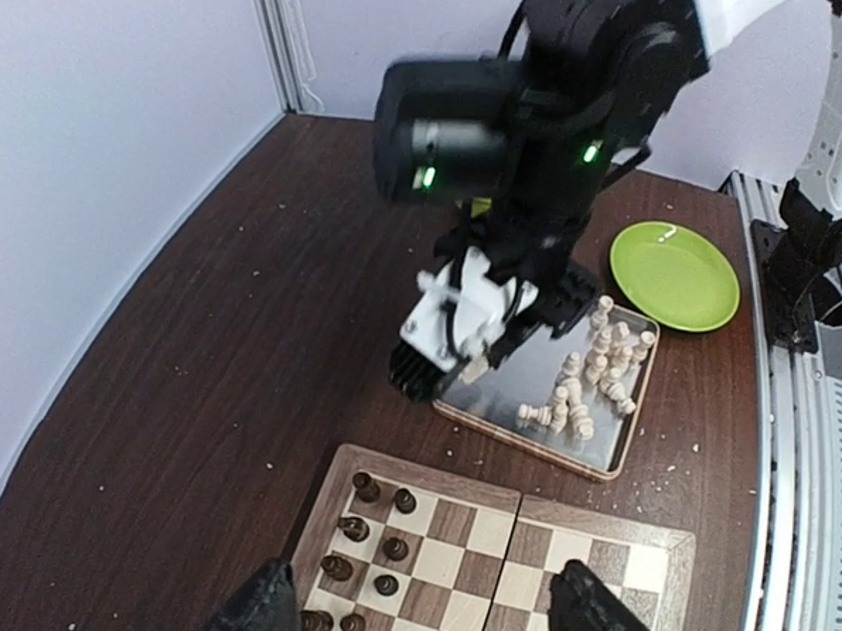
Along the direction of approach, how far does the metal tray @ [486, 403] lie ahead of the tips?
27.9 centimeters
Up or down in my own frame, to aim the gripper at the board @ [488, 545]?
down
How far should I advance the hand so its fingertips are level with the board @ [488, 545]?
16.1 centimeters
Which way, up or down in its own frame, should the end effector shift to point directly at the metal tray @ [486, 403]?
down
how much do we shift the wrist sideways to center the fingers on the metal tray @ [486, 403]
5.3 centimeters to the right
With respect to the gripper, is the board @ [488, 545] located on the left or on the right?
right
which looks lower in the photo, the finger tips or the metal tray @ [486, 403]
the finger tips
